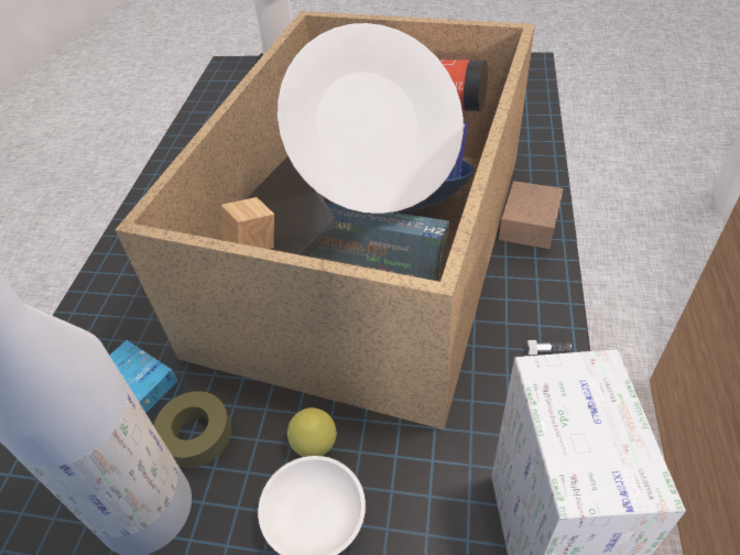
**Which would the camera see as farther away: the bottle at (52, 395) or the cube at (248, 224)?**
cube

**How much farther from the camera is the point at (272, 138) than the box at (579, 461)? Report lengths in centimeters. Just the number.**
34.5

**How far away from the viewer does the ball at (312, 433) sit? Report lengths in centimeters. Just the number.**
47.9

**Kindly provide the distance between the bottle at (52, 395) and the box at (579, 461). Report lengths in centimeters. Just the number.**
28.0

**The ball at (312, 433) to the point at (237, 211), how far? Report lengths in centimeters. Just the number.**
18.6

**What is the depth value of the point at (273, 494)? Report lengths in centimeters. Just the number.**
46.9

